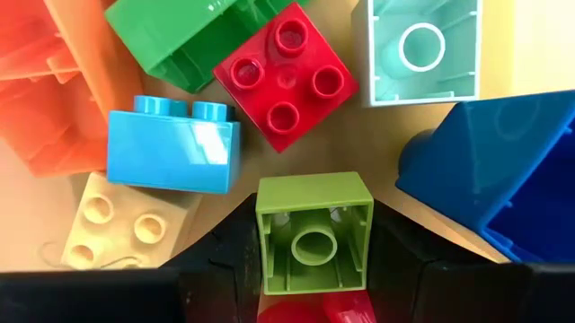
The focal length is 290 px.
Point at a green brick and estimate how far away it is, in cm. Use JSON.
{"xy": [314, 207], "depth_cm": 7.9}
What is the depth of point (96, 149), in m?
0.097
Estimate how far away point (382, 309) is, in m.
0.081
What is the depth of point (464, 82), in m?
0.083
